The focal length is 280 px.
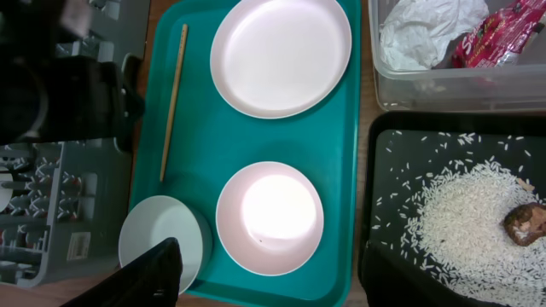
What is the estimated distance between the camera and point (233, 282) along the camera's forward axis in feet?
1.13

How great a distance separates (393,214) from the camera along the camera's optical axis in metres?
0.30

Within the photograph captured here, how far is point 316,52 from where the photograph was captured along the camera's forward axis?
0.35m

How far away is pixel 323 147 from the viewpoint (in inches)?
13.25

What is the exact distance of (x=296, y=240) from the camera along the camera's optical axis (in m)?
0.32

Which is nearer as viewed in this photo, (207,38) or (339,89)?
(339,89)

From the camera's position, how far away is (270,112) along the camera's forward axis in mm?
354

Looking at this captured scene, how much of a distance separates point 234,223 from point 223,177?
0.07 m

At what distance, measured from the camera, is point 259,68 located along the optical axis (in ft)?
1.22

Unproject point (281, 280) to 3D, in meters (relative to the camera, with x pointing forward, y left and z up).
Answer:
(0.328, -0.013, -0.152)

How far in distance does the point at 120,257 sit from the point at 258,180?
0.644 feet

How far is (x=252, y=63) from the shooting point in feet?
1.23

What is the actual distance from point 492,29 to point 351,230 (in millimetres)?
257

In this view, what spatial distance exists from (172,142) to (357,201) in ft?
0.87

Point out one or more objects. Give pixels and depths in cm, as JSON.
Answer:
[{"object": "brown scrap", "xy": [525, 223], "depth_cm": 25.0}, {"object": "pinkish bowl", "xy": [270, 217], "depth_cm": 33.4}, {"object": "red wrapper", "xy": [503, 38], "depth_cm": 28.1}, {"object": "black tray", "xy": [392, 145], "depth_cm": 31.3}, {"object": "paper wad", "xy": [426, 35], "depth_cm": 28.1}]

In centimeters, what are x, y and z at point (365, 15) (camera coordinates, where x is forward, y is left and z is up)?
(34.1, -11.8, 16.9)
